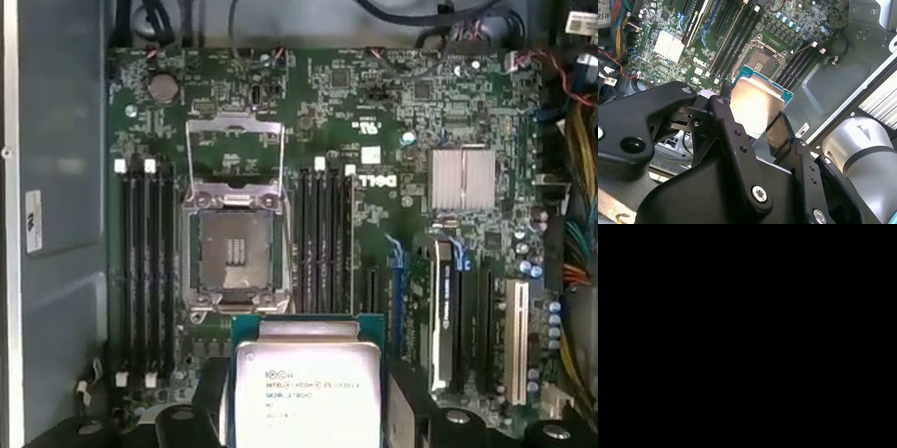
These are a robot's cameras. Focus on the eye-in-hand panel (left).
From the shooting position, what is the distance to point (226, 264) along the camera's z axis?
370 millimetres

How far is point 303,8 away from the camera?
38.0 cm

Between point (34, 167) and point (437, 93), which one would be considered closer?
point (34, 167)

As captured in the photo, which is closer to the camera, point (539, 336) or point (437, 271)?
point (437, 271)

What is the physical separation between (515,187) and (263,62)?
7.84 inches

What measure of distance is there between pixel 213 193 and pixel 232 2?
135mm

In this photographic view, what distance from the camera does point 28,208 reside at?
0.249 metres

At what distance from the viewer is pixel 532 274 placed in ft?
1.245

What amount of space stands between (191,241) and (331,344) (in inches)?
9.14

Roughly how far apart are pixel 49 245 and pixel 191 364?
144 millimetres

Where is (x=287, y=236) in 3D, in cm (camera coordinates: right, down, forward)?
(-0.9, 0.8, 37.2)

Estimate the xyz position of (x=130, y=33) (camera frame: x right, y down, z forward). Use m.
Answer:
(-0.123, -0.139, 0.375)

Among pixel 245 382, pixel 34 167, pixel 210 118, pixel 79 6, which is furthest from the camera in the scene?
pixel 210 118

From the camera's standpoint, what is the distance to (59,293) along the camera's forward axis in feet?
0.956

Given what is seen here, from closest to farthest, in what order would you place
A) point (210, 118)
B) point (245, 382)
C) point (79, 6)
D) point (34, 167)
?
point (245, 382)
point (34, 167)
point (79, 6)
point (210, 118)

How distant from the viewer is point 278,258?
0.372 meters

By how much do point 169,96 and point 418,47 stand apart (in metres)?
0.182

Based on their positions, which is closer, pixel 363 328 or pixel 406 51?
pixel 363 328

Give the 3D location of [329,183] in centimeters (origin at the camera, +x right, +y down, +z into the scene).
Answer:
(2.1, -2.8, 36.7)

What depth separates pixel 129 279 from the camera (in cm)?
36.5

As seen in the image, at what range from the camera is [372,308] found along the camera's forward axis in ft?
1.227

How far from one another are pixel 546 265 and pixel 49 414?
0.334m

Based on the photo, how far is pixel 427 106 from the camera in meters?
0.375
